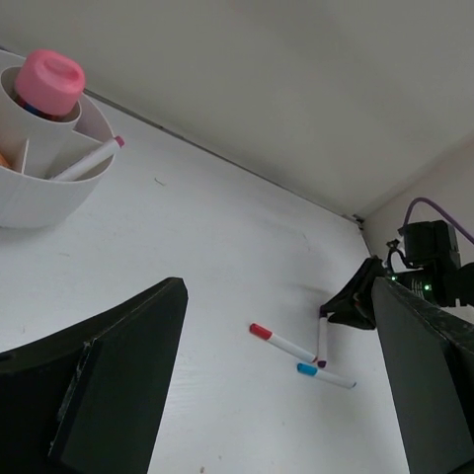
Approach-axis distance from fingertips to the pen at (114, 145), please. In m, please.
0.226 m.

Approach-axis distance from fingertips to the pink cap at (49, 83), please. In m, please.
0.200 m.

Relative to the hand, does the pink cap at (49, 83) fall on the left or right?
Left.

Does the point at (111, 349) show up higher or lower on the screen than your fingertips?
Lower.

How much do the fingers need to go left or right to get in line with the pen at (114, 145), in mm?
167 mm left.

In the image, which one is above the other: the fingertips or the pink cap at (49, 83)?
The pink cap at (49, 83).

